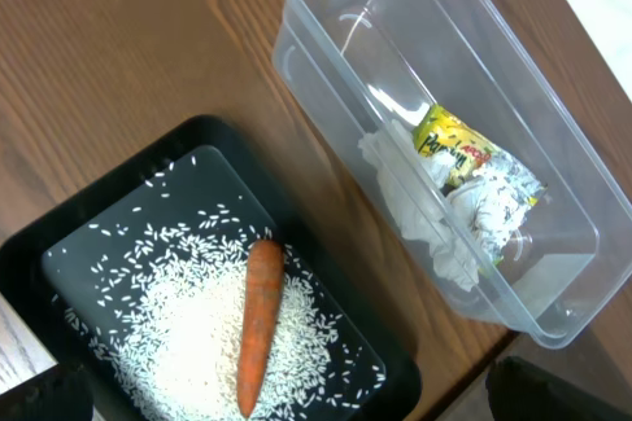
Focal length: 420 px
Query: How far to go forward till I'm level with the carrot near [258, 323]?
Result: approximately 17.8 cm
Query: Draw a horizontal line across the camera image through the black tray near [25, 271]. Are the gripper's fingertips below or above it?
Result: below
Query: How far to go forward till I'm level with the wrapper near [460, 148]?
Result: approximately 27.4 cm
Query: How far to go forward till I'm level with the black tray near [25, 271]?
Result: approximately 17.8 cm
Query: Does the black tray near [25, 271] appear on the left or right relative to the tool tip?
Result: left
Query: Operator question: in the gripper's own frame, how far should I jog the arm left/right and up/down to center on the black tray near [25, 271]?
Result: left 18.1 cm, down 8.0 cm
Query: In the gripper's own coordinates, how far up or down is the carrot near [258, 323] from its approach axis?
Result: down 12.4 cm
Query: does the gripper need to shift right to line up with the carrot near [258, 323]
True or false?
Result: false
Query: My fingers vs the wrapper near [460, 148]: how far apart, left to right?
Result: right 14.4 cm
